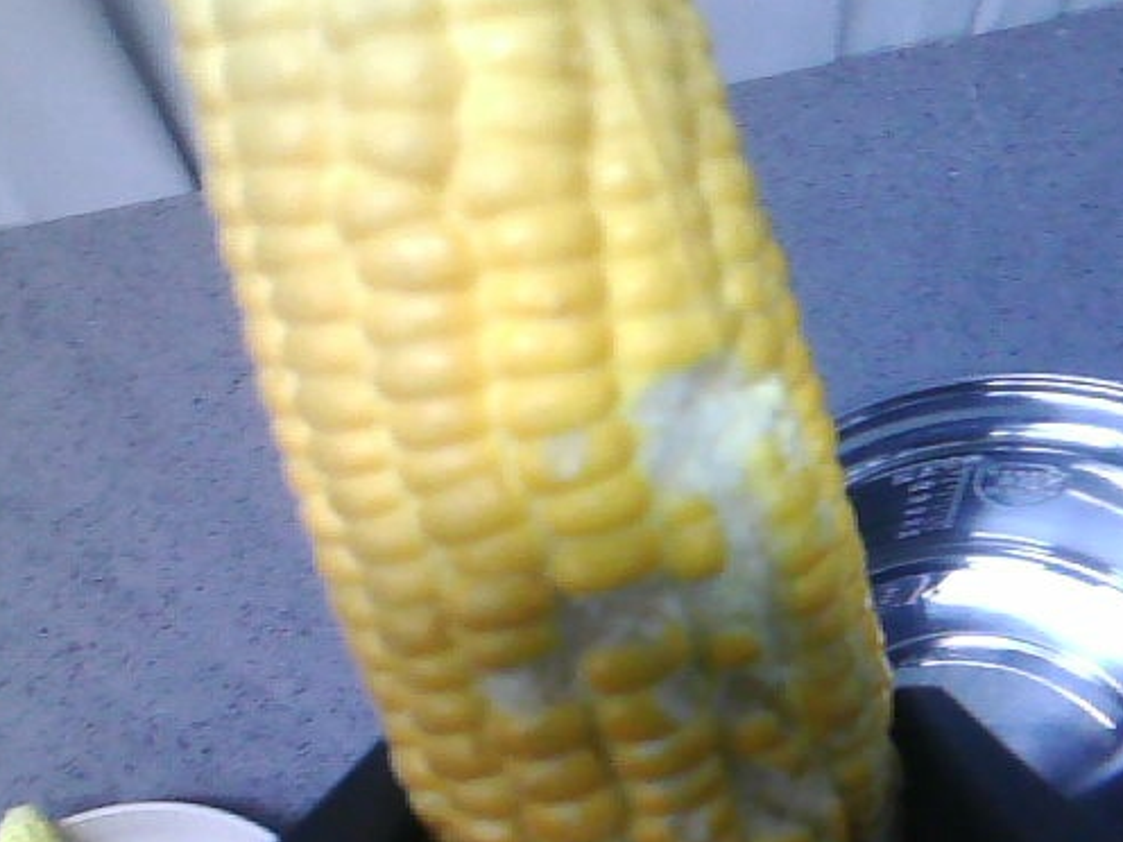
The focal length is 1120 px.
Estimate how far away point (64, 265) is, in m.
0.575
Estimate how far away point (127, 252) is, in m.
0.576
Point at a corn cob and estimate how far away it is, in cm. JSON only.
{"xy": [542, 388], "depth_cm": 8.0}
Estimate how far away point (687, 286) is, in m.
0.083
